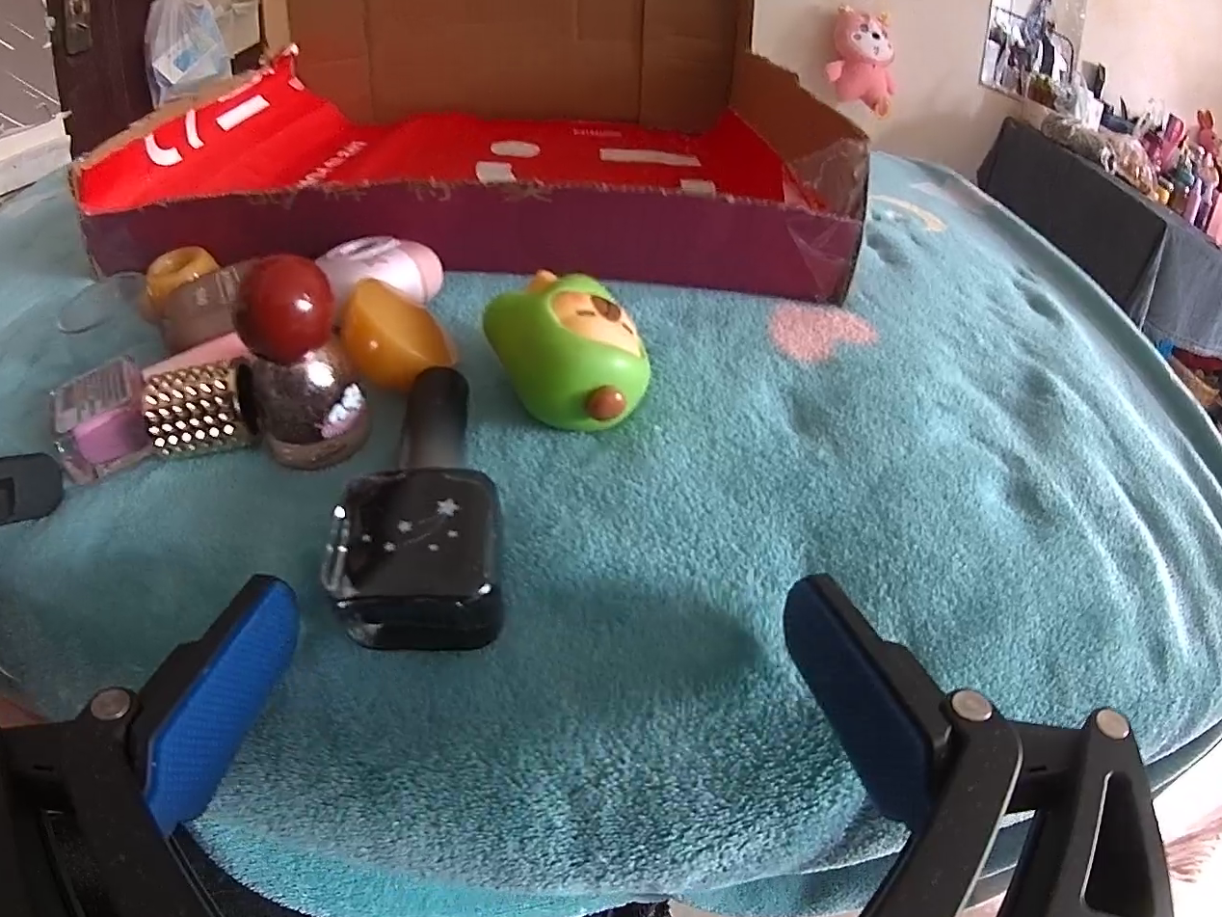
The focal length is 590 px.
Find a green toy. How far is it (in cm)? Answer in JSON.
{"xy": [567, 350], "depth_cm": 14.4}
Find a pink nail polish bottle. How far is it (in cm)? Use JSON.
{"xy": [99, 418], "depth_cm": 13.7}
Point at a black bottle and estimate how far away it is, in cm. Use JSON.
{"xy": [422, 543], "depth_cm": 10.8}
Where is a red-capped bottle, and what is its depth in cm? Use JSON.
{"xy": [297, 360], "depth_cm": 13.4}
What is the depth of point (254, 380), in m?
0.141
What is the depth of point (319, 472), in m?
0.148
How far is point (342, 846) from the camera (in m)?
0.079
